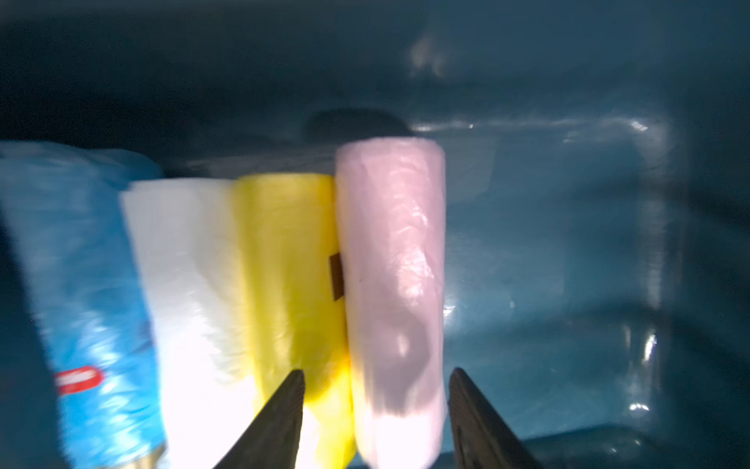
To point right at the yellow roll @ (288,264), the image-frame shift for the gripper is up.
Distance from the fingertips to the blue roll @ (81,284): 11.3 cm.
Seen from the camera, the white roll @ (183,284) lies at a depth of 10.0 cm.
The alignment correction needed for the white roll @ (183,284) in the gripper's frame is 7.3 cm left and 2.6 cm up.
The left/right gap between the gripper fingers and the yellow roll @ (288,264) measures 3.3 cm left.
